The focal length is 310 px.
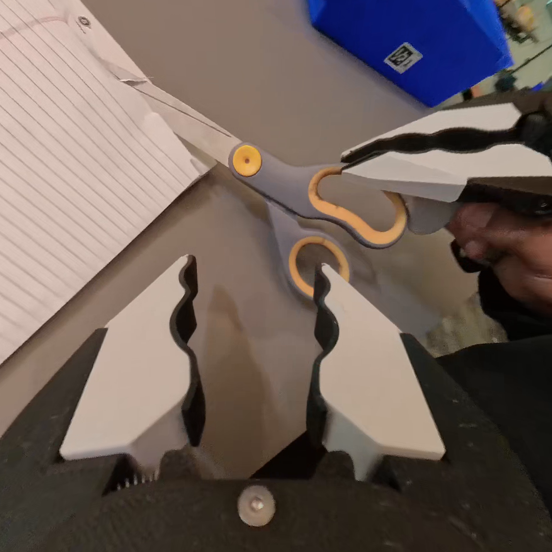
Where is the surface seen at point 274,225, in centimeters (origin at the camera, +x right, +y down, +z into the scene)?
(-0.3, -3.3, 20.9)

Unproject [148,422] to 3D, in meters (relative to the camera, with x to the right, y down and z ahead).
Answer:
(-0.027, 0.031, 0.063)

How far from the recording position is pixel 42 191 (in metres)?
0.149

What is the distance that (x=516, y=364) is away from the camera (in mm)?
221

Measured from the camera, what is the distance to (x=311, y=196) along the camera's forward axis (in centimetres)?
19.1

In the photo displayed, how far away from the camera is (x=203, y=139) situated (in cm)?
21.9

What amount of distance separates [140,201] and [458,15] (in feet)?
1.341

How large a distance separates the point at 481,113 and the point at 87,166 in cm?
22.6

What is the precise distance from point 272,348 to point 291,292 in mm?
47

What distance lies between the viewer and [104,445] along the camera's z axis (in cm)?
5.9

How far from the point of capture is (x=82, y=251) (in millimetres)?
151

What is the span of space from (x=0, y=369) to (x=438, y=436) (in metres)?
0.157

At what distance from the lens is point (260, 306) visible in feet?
0.692

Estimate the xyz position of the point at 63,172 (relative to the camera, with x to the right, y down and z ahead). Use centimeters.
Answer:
(-11.0, -5.3, 15.8)

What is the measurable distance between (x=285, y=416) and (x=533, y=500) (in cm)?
15.9

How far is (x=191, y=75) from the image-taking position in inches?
9.13

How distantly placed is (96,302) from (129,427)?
0.107 m

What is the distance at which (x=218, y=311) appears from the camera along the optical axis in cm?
19.1
